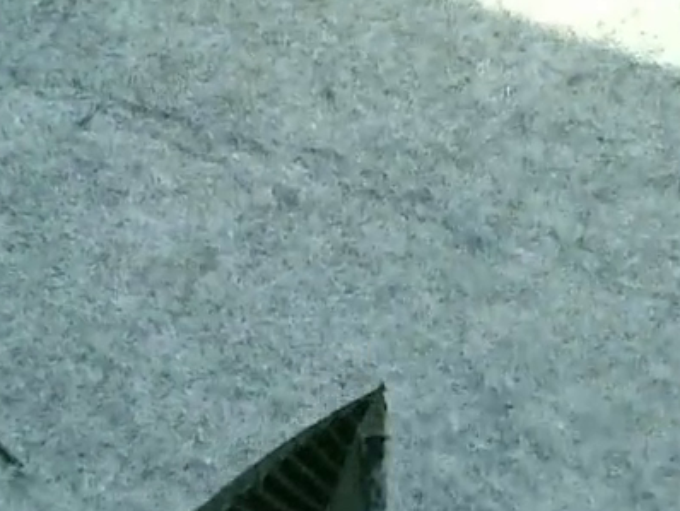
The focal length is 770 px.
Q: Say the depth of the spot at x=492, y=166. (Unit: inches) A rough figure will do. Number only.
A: 8
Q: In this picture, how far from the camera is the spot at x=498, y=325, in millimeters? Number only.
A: 198
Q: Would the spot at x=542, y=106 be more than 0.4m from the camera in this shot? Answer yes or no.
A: no
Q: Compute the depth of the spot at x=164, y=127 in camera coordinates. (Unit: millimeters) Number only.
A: 223
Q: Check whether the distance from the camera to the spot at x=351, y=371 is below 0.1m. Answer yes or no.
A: no
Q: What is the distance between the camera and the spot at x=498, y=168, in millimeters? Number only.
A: 212
